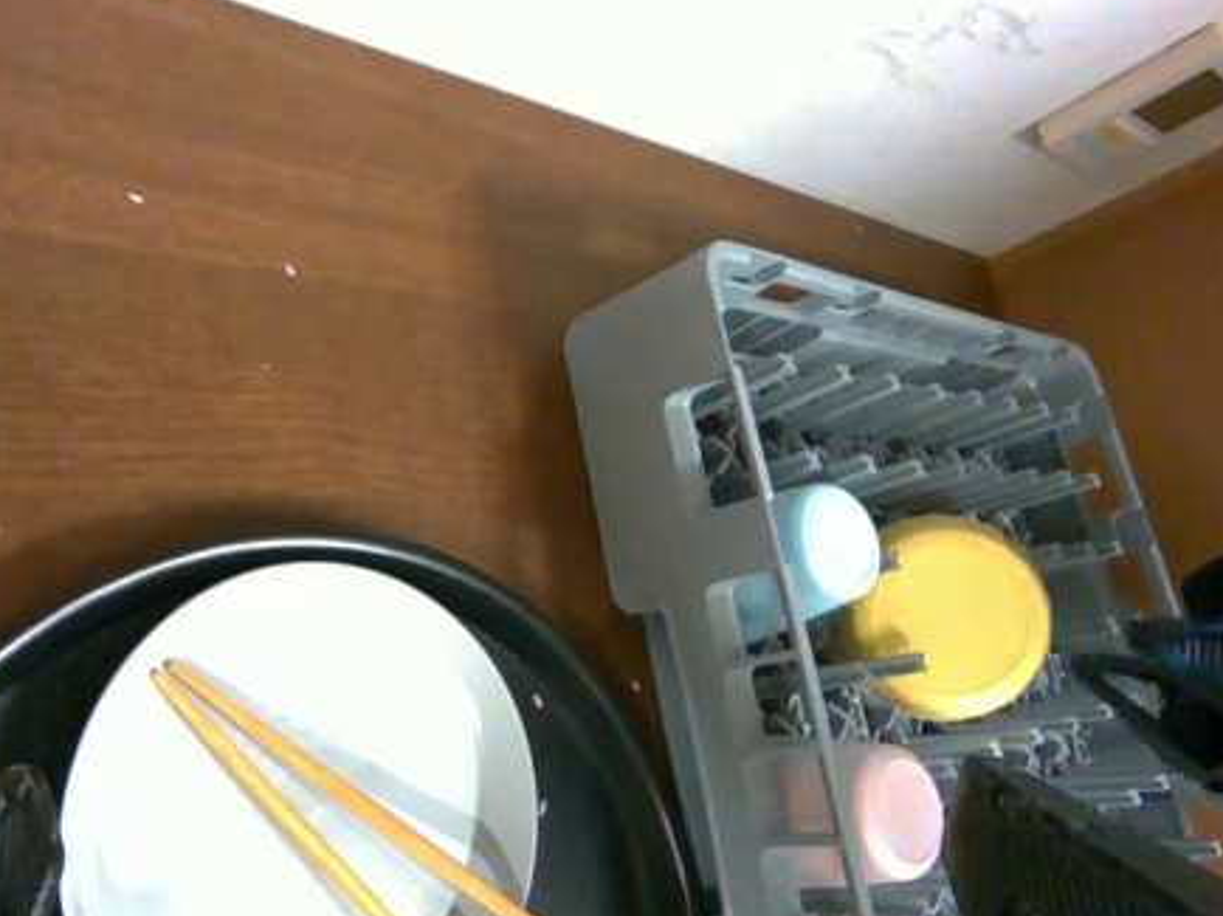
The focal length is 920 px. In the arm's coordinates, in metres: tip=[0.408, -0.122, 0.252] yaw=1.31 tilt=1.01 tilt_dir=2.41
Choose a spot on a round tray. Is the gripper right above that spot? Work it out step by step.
Round tray: pixel (610, 875)
Going straight down, the gripper lands at: (30, 847)
Gap right in the image ≈ 0.248 m
Gap up in the image ≈ -0.007 m
Image right, in the arm's axes = (cos(yaw), sin(yaw)) = (cos(1.31), sin(1.31)) = (0.258, 0.966)
Image up, in the arm's axes = (-sin(yaw), cos(yaw)) = (-0.966, 0.258)
Move = gap right × image right + gap up × image up = 0.248 × (0.258, 0.966) + (-0.007) × (-0.966, 0.258) = (0.071, 0.238) m
Target = tip + move = (0.408, -0.122) + (0.071, 0.238) = (0.479, 0.116) m
Length of the move = √(0.071² + 0.238²) = 0.248 m
Lined up (within 0.02 m)? 0.248 ≥ 0.02, so no
